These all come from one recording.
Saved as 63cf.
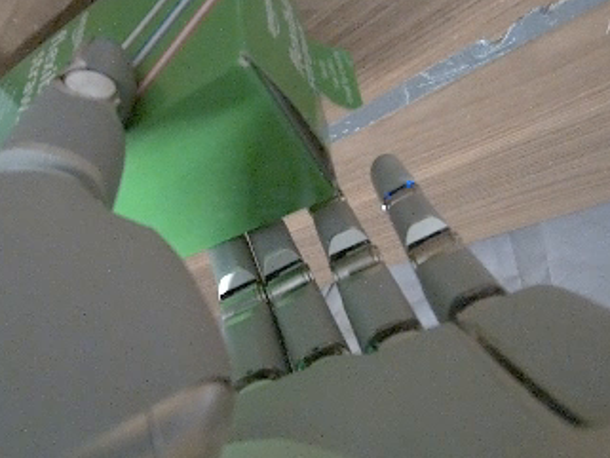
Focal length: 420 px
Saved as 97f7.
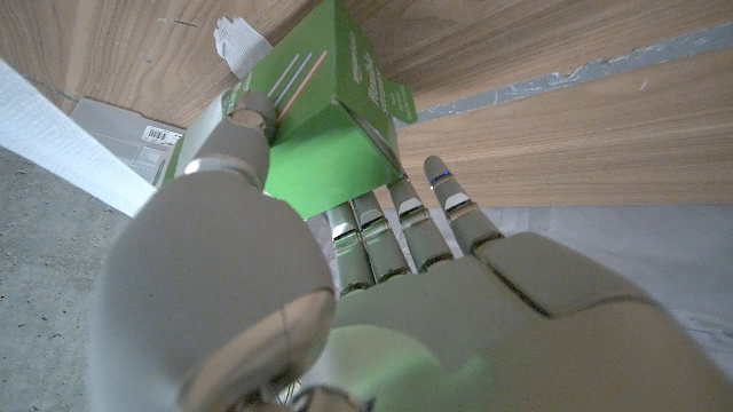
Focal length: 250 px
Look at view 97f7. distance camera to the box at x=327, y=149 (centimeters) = 11.2
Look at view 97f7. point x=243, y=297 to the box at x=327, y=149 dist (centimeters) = 8.1
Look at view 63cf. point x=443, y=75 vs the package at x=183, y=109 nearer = package at x=183, y=109
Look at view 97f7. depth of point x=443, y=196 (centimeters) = 13.6
